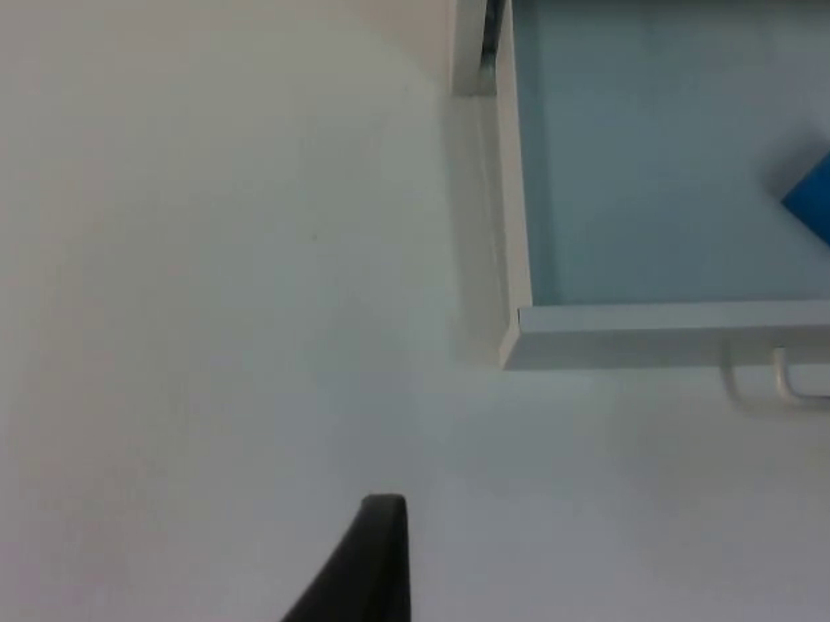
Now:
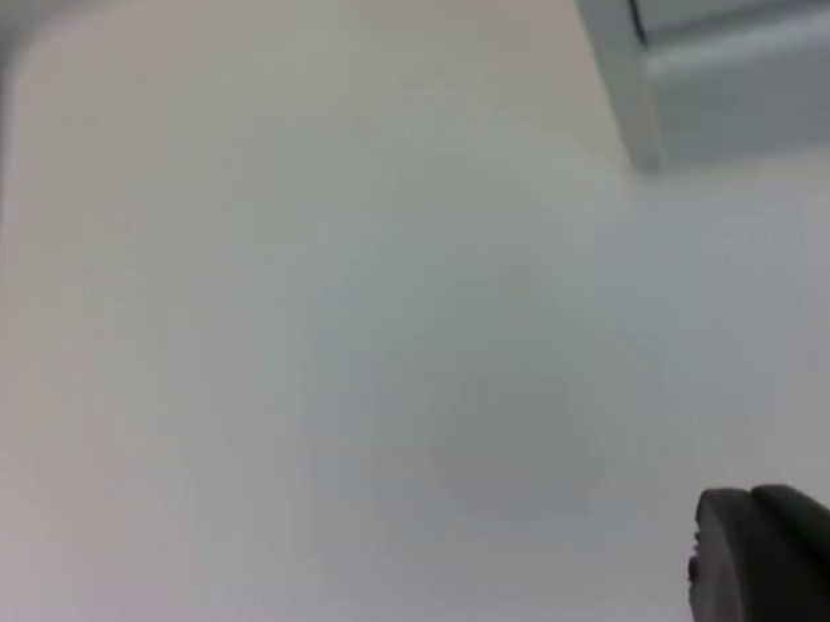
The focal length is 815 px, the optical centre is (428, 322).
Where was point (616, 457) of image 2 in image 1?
[420, 294]
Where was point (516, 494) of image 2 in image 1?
[335, 313]
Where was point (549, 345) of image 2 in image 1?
[377, 208]
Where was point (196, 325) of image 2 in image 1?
[31, 139]
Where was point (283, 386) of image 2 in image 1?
[121, 204]
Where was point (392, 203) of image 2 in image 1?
[250, 76]
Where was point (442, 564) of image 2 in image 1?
[264, 360]
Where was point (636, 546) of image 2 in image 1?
[427, 357]
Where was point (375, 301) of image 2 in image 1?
[224, 150]
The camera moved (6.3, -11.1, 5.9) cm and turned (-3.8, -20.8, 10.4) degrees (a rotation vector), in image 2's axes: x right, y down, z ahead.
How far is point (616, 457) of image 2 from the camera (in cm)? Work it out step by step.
Same point in image 1: (420, 294)
Lens distortion: small
Corrected for the turn = (420, 294) rotated by (3.8, 20.8, -10.4) degrees = (717, 210)
Shift in y = 210 - 457 = -247 px
Pixels from centre = 210 - 322 = -112 px
Depth = (focal length * move down - pixels from centre * move ahead) / shift = (815 * (-11.1) - (-112) * 5.9) / (-247) = (-9046.5 - (-660.8)) / (-247) = -8385.7 / (-247) = 34.0 cm
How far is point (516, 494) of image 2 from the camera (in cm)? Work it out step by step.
Same point in image 1: (335, 313)
Lens distortion: small
Corrected for the turn = (335, 313) rotated by (3.8, 20.8, -10.4) degrees = (629, 247)
Shift in y = 247 - 494 = -247 px
Pixels from centre = 247 - 322 = -75 px
Depth = (focal length * move down - pixels from centre * move ahead) / shift = (815 * (-11.1) - (-75) * 5.9) / (-247) = (-9046.5 - (-442.5)) / (-247) = -8604 / (-247) = 34.8 cm
